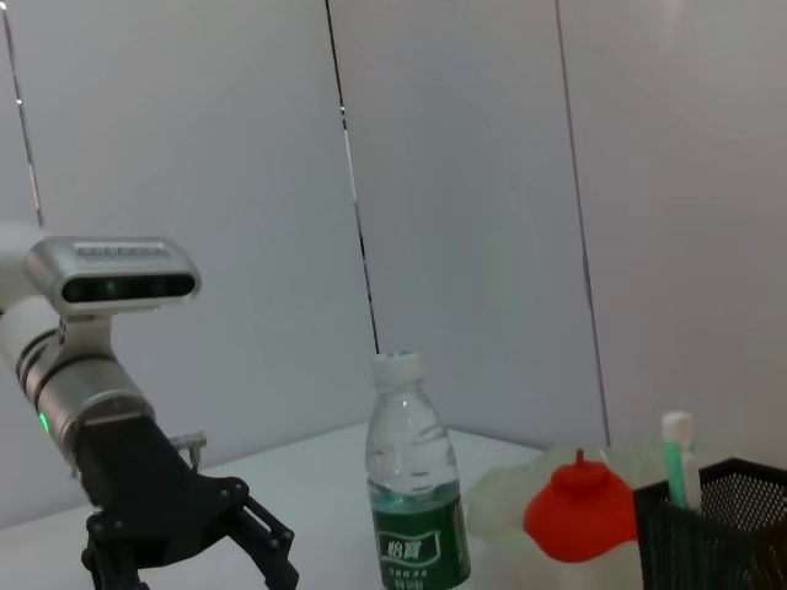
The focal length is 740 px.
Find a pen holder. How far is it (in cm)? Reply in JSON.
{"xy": [726, 530], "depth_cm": 32.3}
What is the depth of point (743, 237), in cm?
60.7
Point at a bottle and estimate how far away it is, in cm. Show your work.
Pixel: (417, 493)
Edges: (367, 479), (456, 467)
Size in pixels = √((456 - 367)² + (479 - 467)²) = 90 px
True size ≈ 5.8 cm
Distance from the camera = focal length · true size / size in pixels = 740 · 5.8 / 90 = 47.7 cm
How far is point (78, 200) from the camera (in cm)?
89.2
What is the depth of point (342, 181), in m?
1.07
